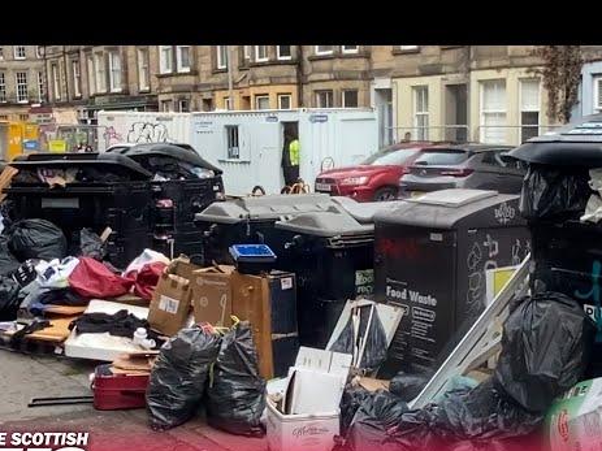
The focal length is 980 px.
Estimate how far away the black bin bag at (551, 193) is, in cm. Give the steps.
Opposite edges: (520, 193), (590, 193)
Physical size: about 33.7 cm
Apparent size = 590 - 520 = 70 px
Depth = focal length * physical size / apparent size = 980 * 33.7 / 70 = 471.8 cm
